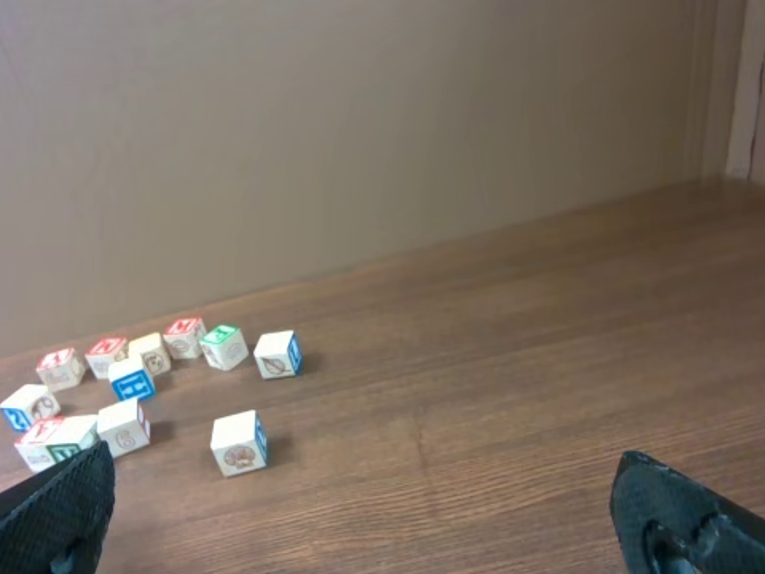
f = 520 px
- distance, fingertips to the pale cream cube located at <121, 428>: 36 cm
- the blue-lettered cube located at <278, 349> lateral side relative to the gripper: left
- TCP approach offset of the blue-lettered cube located at <278, 349>: 31 cm
